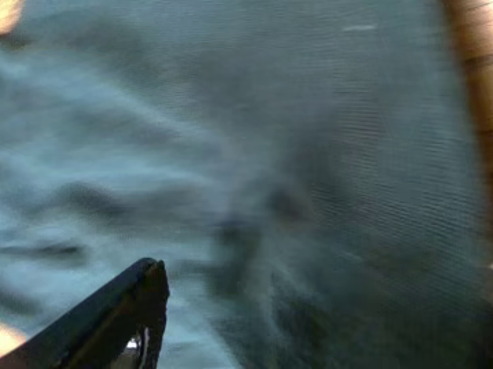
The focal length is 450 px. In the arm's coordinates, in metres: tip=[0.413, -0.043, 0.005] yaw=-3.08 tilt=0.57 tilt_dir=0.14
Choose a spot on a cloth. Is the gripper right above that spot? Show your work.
Cloth: pixel (205, 122)
Spot straight below the gripper: (320, 241)
Error right in the picture ≈ -0.038 m
Error up in the picture ≈ 0.019 m
Picture right, in the arm's axes = (cos(yaw), sin(yaw)) = (cos(-3.08), sin(-3.08)) = (-0.998, -0.062)
Picture up, in the arm's axes = (-sin(yaw), cos(yaw)) = (0.062, -0.998)
Move = error right × picture right + error up × picture up = -0.038 × (-0.998, -0.062) + 0.019 × (0.062, -0.998) = (0.039, -0.017) m
New position = tip + move = (0.413, -0.043) + (0.039, -0.017) = (0.452, -0.060) m
Length of the move = √(0.039² + (-0.017)²) = 0.043 m
Lined up (within 0.02 m)? 0.043 ≥ 0.02, so no
